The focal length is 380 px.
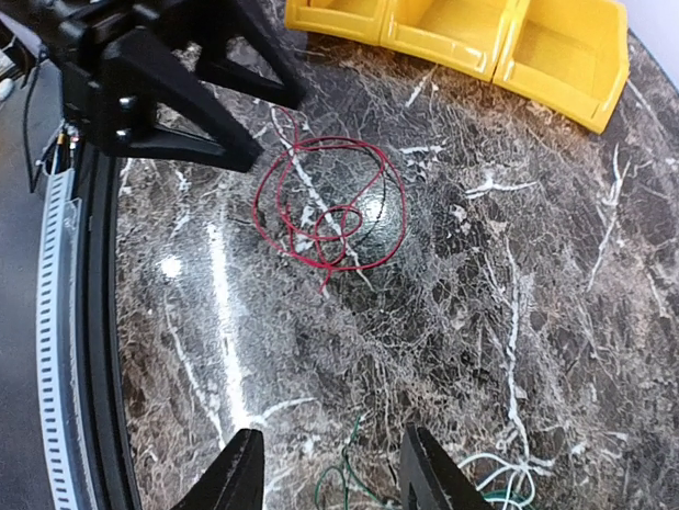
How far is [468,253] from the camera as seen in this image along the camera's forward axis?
0.29m

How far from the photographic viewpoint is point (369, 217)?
0.32 meters

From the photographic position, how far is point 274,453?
26.3 centimetres

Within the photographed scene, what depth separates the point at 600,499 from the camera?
0.21 m

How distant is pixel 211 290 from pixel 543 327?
0.28m

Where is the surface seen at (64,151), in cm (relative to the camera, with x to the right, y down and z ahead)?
(-36.7, -13.9, 39.7)

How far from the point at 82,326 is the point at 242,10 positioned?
1.086 feet

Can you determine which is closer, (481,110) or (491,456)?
(491,456)

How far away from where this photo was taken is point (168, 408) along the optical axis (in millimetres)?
282

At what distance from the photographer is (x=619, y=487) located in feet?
0.70

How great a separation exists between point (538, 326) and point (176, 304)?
0.31 m

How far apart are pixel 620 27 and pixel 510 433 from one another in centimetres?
40.7

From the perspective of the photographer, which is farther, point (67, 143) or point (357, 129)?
point (67, 143)

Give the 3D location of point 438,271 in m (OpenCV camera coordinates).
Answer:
(0.079, 0.013, 0.294)

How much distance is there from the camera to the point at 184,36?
16.1 centimetres

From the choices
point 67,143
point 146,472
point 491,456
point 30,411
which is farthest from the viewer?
point 67,143

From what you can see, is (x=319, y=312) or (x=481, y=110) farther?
(x=481, y=110)

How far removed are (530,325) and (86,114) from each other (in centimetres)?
31.9

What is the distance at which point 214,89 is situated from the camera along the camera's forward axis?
389 mm

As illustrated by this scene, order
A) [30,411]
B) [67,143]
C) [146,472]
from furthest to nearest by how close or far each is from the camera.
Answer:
[67,143] > [30,411] > [146,472]

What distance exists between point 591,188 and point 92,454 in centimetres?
54.1

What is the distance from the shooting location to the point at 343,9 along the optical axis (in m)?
0.41

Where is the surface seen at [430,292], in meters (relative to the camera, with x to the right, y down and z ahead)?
(0.072, 0.029, 0.289)
